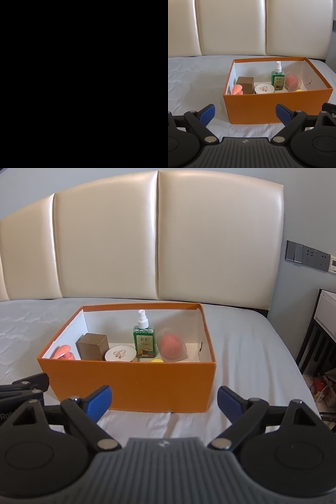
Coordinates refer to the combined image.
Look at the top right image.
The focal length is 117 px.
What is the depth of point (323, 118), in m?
0.078
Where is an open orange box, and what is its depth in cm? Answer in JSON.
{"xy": [260, 107], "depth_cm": 27.5}
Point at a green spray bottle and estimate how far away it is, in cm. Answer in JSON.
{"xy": [277, 79], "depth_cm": 40.3}
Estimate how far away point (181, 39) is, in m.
0.755
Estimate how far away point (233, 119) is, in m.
0.306
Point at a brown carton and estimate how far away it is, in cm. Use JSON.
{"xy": [246, 82], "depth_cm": 39.1}
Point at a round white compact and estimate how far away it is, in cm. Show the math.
Pixel: (264, 88)
Edges: (254, 89), (274, 87)
Apparent size = √((274 - 254)² + (89 - 87)²) = 20 px
Actual size ≈ 7.0 cm
Depth = focal length × actual size / apparent size = 117 × 7.0 / 20 = 41.0 cm
